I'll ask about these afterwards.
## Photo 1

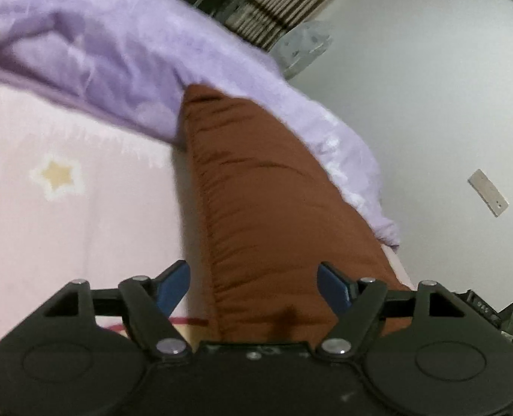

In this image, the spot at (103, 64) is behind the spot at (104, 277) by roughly 8.9 centimetres.
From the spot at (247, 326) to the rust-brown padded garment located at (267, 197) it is 11.3 centimetres.
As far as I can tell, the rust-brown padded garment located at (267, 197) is 24.2 centimetres from the camera.
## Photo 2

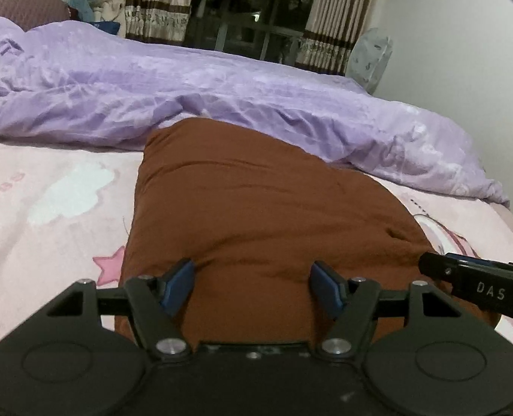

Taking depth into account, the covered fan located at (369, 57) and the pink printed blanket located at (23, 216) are 237.4 centimetres apart.
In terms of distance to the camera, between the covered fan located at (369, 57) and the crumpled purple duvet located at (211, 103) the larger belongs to the covered fan.
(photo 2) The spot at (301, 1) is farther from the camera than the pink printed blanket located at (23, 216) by 206.1 centimetres.
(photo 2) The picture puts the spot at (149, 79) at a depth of 52.5 centimetres.
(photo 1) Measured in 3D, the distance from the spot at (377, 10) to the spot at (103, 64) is 225.2 centimetres.
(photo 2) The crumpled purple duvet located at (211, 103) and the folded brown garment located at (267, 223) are 32.2 centimetres apart.
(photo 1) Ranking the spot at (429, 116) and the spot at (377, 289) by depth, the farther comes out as the spot at (429, 116).
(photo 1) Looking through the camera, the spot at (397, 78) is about 148.5 centimetres away.
